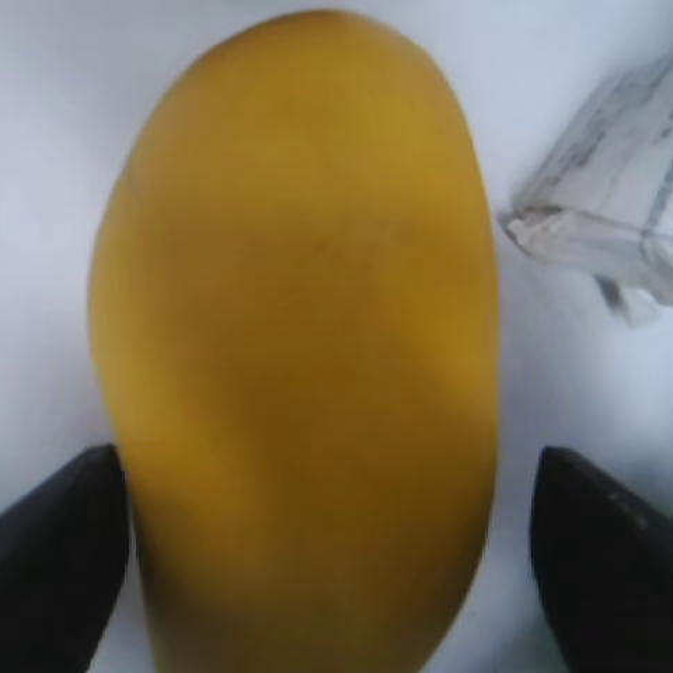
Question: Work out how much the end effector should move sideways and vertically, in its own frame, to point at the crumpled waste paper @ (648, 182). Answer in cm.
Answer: 5.4 centimeters to the right and 5.1 centimeters up

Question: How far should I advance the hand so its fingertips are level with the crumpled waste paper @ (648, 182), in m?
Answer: ~0.015 meters

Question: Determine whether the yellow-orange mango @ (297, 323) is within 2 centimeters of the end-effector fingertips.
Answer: no

